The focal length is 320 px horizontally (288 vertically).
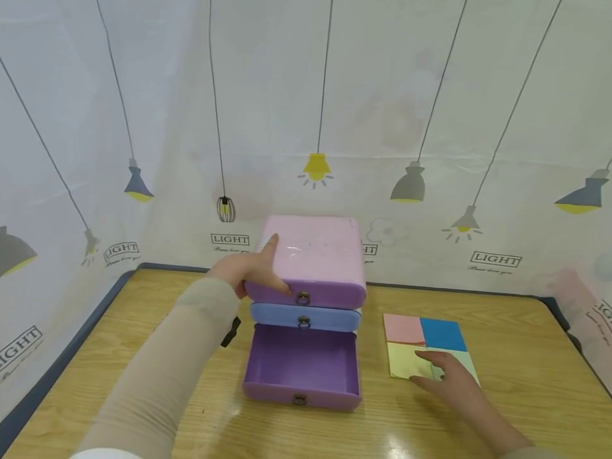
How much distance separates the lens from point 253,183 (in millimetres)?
654

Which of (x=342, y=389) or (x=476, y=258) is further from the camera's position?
(x=476, y=258)

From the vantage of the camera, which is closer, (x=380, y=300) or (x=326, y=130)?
(x=326, y=130)

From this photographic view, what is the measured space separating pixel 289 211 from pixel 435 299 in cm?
40.8

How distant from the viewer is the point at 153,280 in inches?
30.56

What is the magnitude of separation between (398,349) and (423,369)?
2.15 inches

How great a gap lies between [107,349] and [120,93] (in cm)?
55.4

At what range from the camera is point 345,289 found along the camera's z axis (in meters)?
0.526

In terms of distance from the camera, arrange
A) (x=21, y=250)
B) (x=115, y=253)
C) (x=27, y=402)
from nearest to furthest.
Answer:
1. (x=21, y=250)
2. (x=27, y=402)
3. (x=115, y=253)

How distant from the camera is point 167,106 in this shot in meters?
0.548

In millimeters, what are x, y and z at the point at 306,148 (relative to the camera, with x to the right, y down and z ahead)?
(0, -171, 609)

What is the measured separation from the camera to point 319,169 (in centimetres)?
63.5

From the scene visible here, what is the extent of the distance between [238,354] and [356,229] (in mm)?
360

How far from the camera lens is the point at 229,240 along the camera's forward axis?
74.8 cm

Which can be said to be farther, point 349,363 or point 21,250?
point 349,363

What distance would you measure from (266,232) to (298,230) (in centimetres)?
6.6

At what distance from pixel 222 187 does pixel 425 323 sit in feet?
1.750

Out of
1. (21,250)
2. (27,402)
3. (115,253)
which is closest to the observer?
(21,250)

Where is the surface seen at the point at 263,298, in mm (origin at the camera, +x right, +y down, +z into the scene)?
(-75, 133, 548)

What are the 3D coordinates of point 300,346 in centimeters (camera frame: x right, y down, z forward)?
(-1.2, 26.3, 65.0)

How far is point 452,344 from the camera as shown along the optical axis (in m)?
0.665

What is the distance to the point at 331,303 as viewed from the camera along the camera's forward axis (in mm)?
544

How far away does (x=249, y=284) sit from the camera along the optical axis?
0.523 metres
